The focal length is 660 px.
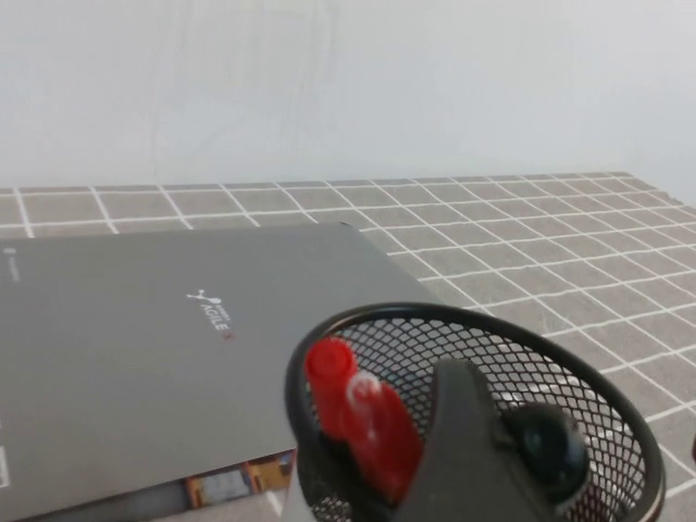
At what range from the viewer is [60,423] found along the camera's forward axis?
0.259 meters

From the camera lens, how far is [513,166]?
0.679 meters

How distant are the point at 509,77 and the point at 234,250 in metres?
0.345

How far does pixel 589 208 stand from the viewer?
626mm

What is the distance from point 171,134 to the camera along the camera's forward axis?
490 millimetres

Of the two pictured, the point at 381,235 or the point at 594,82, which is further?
the point at 594,82

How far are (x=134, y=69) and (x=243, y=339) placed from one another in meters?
0.232

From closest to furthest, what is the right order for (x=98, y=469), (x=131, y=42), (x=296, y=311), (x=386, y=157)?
(x=98, y=469) → (x=296, y=311) → (x=131, y=42) → (x=386, y=157)

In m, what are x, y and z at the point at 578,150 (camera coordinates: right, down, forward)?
(0.255, -0.129, 0.714)

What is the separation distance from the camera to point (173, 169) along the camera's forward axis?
0.504 meters

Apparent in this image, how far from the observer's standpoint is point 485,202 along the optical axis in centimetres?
59.1

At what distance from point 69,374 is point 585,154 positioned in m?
0.607

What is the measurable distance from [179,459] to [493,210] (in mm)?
398

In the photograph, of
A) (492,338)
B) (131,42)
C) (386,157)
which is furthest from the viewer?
(386,157)

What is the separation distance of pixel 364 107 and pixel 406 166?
0.079 metres

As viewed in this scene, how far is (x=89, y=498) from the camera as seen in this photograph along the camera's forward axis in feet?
0.756

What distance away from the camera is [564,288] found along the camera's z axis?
45.9 centimetres

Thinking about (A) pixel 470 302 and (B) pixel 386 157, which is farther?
(B) pixel 386 157

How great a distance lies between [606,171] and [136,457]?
0.654 meters

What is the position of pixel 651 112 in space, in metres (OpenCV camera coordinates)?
(0.346, -0.176, 0.741)

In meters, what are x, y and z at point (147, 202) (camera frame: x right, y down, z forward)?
(-0.136, -0.047, 0.464)

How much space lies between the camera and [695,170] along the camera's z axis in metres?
0.831

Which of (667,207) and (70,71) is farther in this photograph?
(667,207)
